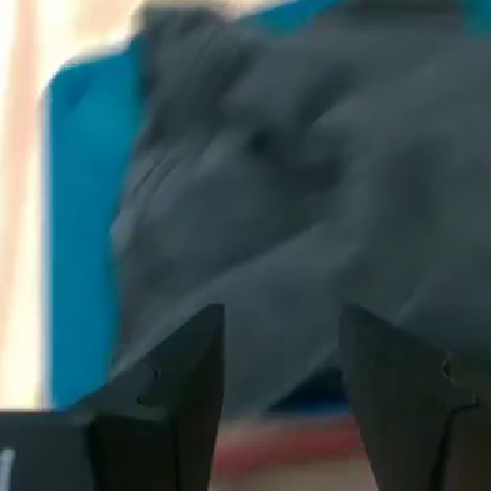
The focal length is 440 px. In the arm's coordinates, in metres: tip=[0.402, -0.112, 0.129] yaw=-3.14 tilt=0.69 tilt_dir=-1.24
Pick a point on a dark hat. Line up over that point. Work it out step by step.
Dark hat: pixel (390, 205)
Where the gripper would land: (310, 344)
Error right in the image: about 0.031 m
Error up in the image: about 0.045 m
Image right, in the arm's axes = (cos(yaw), sin(yaw)) = (cos(-3.14), sin(-3.14)) = (-1.000, -0.002)
Image up, in the arm's axes = (-sin(yaw), cos(yaw)) = (0.002, -1.000)
Move = error right * image right + error up * image up = 0.031 * (-1.000, -0.002) + 0.045 * (0.002, -1.000) = (-0.031, -0.045) m
New position = tip + move = (0.402, -0.112) + (-0.031, -0.045) = (0.371, -0.157) m
Length of the move = sqrt((-0.031)^2 + (-0.045)^2) = 0.055 m
Lined up before moving (within 0.02 m)? 0.055 >= 0.02, so no
